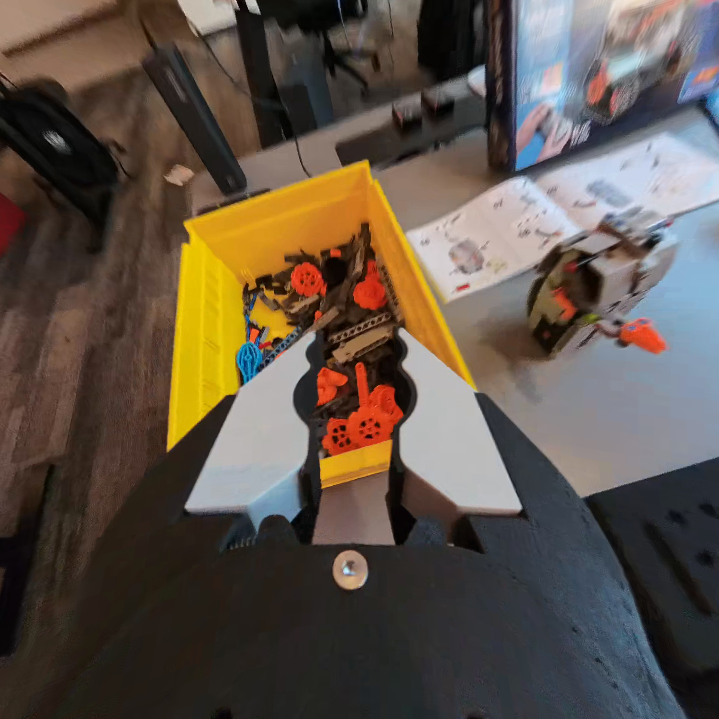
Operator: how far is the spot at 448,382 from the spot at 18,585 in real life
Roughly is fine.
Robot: My estimate is 1.62 m.
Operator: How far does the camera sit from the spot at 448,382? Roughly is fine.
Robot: 0.10 m, roughly.
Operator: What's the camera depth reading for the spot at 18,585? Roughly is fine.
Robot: About 0.99 m.
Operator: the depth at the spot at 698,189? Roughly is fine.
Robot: About 0.35 m from the camera.
